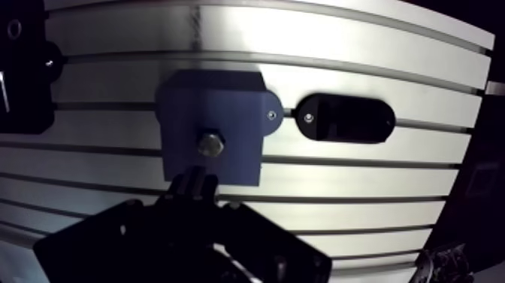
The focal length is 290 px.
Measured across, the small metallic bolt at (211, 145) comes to 1.7cm.
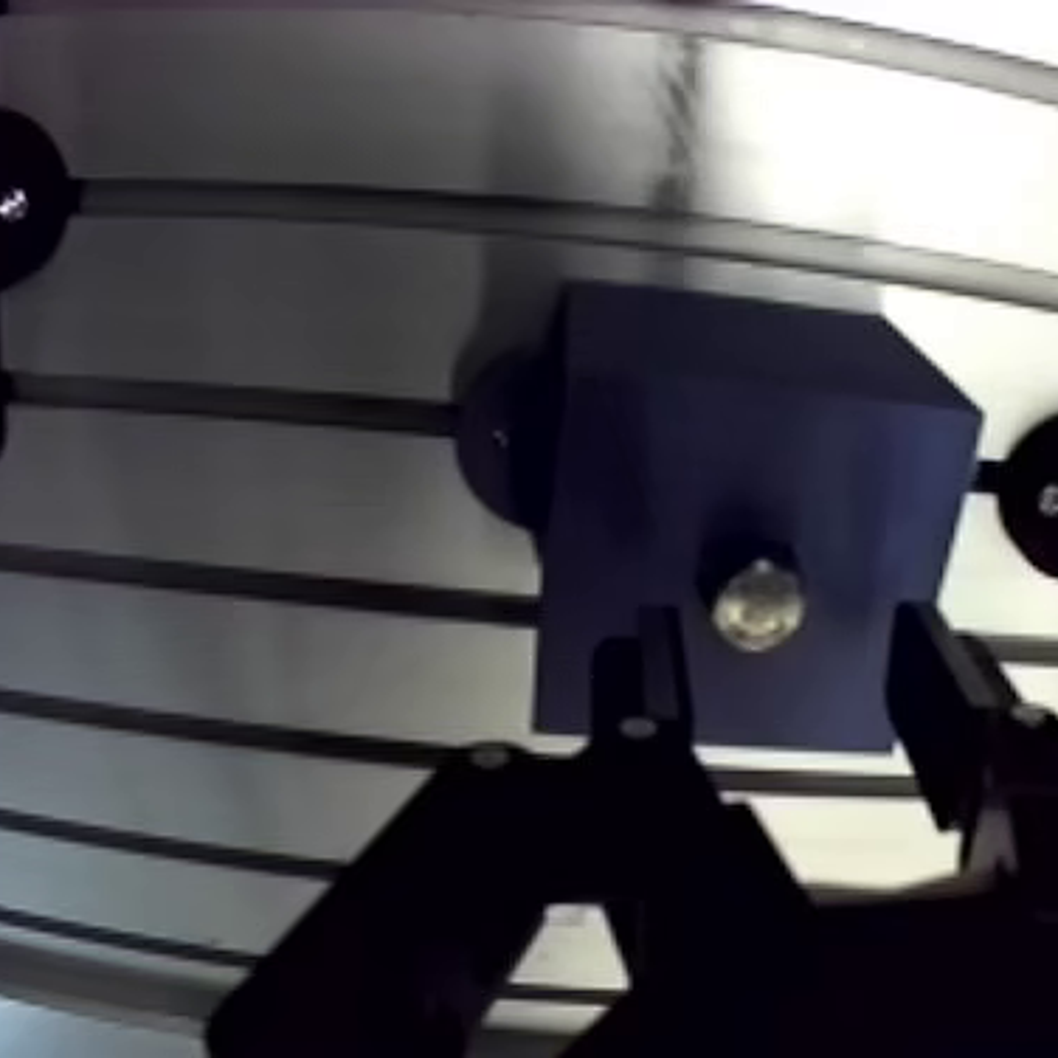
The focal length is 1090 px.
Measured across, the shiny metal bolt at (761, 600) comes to 1.6cm.
